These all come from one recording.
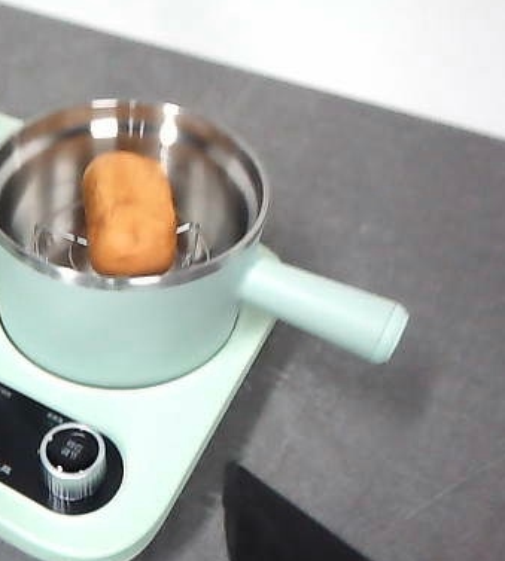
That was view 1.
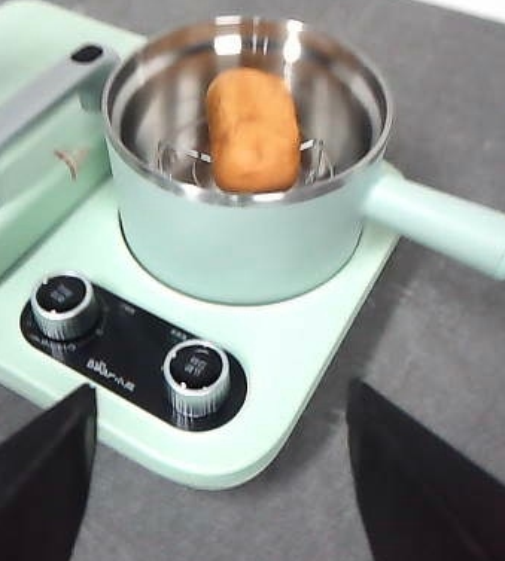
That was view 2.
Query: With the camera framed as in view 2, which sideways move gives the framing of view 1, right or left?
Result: right
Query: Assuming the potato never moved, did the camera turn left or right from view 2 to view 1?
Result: right
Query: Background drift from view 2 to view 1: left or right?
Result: left
